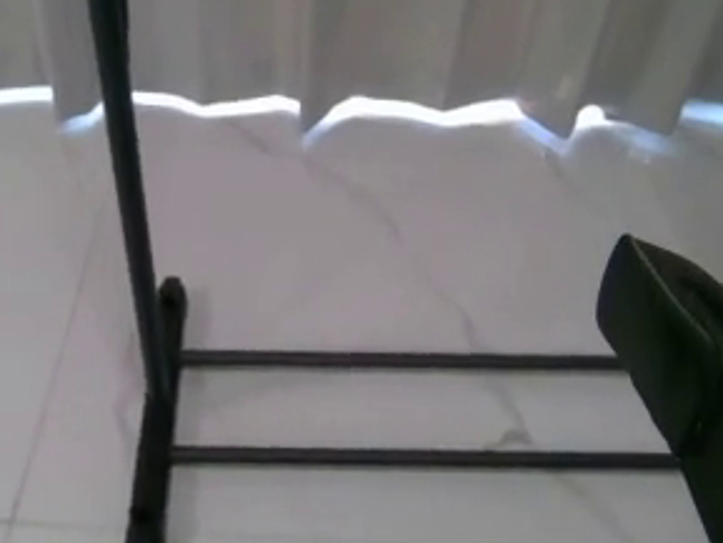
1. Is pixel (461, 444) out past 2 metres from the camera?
No
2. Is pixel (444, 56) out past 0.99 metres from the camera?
Yes
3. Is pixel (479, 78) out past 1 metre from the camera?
Yes
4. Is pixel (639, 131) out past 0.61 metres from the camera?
Yes
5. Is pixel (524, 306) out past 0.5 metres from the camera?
Yes
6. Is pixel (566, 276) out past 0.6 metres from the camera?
Yes
